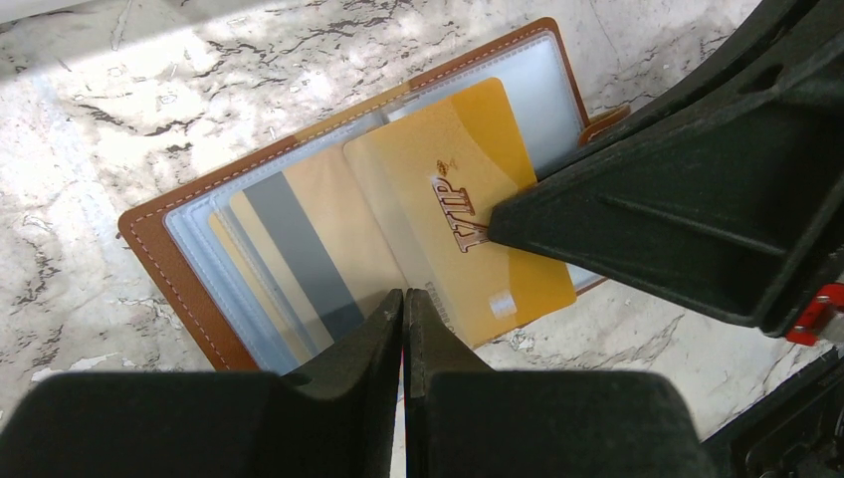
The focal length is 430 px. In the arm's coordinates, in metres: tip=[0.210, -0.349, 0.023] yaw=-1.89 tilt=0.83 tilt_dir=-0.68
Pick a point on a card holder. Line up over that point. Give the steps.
Card holder: pixel (212, 273)
Spot straight below the gripper: (392, 289)
Gap right in the image ≈ -0.060 m
Gap up in the image ≈ 0.011 m
Image right, in the arm's axes = (cos(yaw), sin(yaw)) = (cos(-1.89), sin(-1.89)) = (-0.314, -0.949)
Image up, in the arm's axes = (-sin(yaw), cos(yaw)) = (0.949, -0.314)
Move = gap right × image right + gap up × image up = -0.060 × (-0.314, -0.949) + 0.011 × (0.949, -0.314) = (0.029, 0.053) m
Goal = tip + move = (0.210, -0.349) + (0.029, 0.053) = (0.239, -0.296) m
Length of the move = √(0.029² + 0.053²) = 0.060 m
Lined up before the move (within 0.02 m)? 0.060 ≥ 0.02, so no
